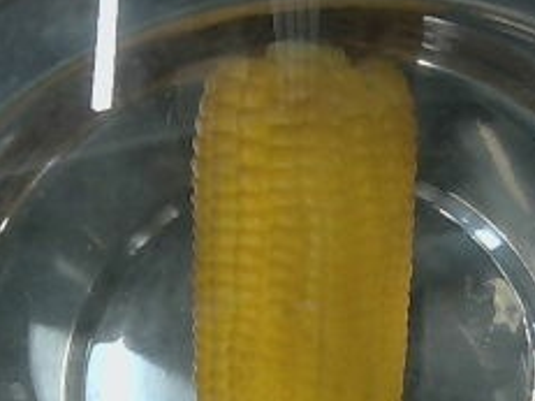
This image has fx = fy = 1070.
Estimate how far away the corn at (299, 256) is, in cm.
24.3
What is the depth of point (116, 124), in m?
0.24
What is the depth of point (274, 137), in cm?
22.9
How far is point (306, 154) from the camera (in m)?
0.23
